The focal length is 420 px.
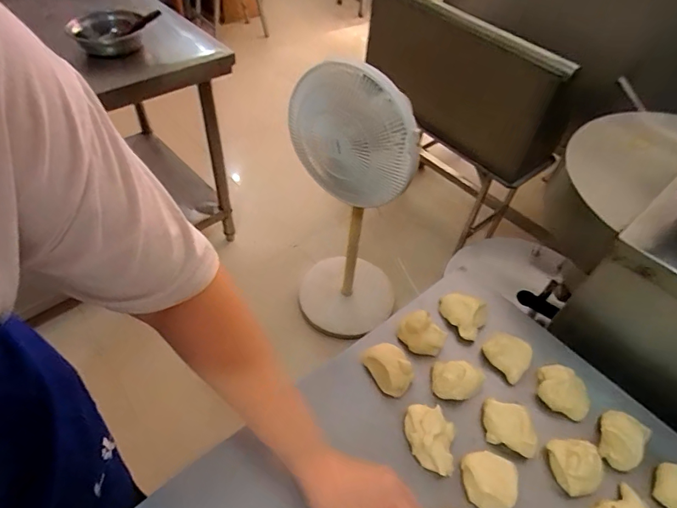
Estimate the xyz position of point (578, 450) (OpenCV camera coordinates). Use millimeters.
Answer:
(280, 230, 493)

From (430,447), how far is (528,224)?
1.501m

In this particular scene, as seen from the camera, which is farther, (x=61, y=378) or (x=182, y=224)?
(x=61, y=378)

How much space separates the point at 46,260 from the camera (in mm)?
283

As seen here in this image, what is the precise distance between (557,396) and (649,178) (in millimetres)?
853

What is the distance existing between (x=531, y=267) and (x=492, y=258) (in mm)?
100

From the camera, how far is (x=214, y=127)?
1.448 meters

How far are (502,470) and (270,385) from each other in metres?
0.297

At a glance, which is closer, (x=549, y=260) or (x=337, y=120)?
(x=337, y=120)

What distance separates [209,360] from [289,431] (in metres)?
0.099

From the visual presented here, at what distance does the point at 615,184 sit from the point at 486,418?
3.078ft

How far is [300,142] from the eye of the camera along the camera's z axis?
1.061 metres

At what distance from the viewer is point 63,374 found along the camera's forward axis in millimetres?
517

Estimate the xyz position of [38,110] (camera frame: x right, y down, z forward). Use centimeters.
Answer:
(-16.2, -7.7, 22.8)

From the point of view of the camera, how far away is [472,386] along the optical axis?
551 mm

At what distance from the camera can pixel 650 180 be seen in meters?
1.105

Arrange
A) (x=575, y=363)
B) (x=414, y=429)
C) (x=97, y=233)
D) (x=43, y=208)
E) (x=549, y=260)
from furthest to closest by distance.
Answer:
(x=549, y=260) → (x=575, y=363) → (x=414, y=429) → (x=97, y=233) → (x=43, y=208)

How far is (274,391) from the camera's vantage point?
0.384m

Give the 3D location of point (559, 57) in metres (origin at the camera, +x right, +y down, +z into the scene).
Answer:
(0.575, -0.512, 1.101)

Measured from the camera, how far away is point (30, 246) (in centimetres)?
27.2

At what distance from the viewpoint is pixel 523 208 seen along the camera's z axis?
5.708 feet

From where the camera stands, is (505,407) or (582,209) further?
(582,209)

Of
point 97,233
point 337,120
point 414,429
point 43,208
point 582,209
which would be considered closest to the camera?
point 43,208
